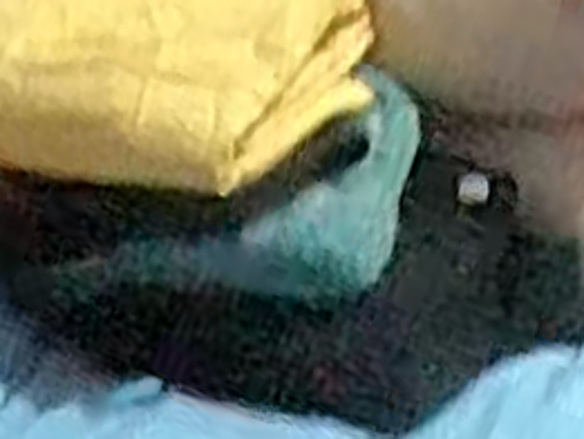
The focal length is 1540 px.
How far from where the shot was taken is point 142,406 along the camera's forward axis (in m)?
0.806

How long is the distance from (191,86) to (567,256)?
9.58 inches

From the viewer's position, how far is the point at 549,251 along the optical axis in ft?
2.885

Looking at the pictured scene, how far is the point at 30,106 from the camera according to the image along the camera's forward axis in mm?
839

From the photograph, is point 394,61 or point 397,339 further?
point 394,61

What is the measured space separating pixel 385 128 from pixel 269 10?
0.094 m

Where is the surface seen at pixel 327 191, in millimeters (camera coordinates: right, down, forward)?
(19, -15, 826)

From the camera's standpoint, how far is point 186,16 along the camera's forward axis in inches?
33.26

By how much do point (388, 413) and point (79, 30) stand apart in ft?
0.908

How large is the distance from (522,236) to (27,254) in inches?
10.98

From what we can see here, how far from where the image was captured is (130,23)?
851 millimetres

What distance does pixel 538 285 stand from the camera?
86.2cm

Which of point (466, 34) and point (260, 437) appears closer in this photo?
point (260, 437)

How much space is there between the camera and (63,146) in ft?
2.672

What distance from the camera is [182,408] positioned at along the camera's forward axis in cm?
80.8

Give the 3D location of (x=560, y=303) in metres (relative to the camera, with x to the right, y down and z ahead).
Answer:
(0.148, 0.046, 0.862)

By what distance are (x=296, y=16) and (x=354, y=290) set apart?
152 millimetres

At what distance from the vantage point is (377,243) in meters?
0.814

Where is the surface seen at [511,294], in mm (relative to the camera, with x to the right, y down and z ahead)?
(120, 41, 855)

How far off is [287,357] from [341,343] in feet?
0.100

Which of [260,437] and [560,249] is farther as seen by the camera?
[560,249]
